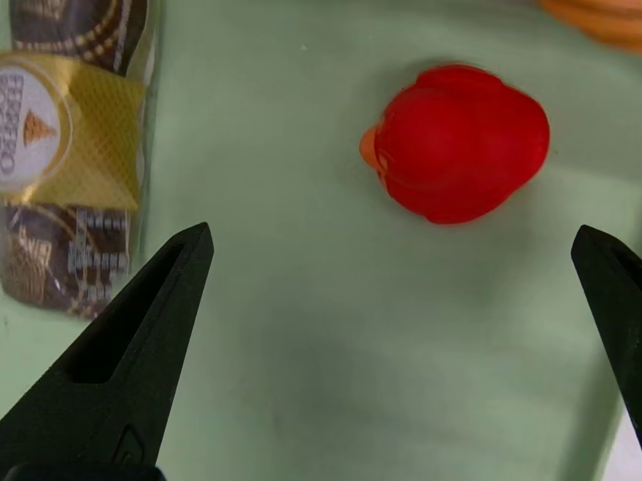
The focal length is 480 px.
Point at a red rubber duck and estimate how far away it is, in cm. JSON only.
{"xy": [459, 141], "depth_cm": 12.4}
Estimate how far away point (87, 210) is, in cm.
14.7
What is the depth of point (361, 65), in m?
0.157
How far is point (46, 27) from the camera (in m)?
0.133
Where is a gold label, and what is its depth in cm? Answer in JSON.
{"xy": [65, 157], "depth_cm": 13.7}
